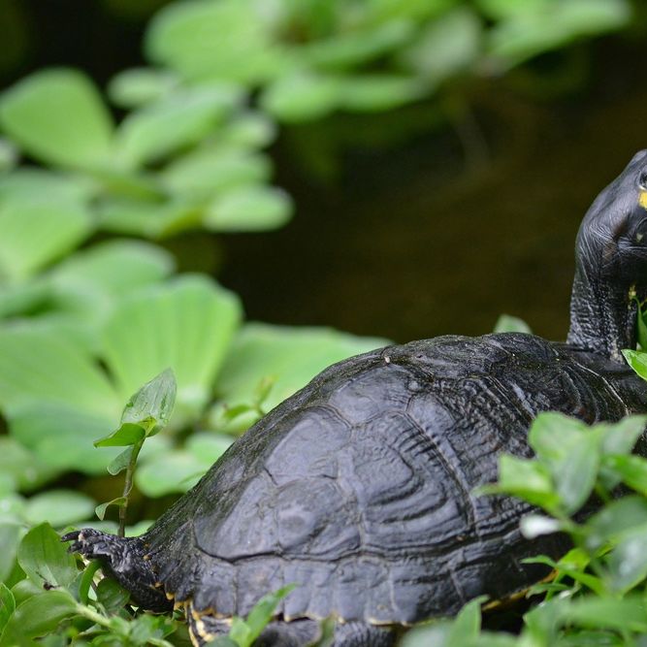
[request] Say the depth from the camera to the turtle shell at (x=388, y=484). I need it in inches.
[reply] Looks like 22.1 in.
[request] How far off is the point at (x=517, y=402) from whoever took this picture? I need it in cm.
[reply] Maybe 59.5 cm.
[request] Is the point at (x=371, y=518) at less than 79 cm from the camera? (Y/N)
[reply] Y.
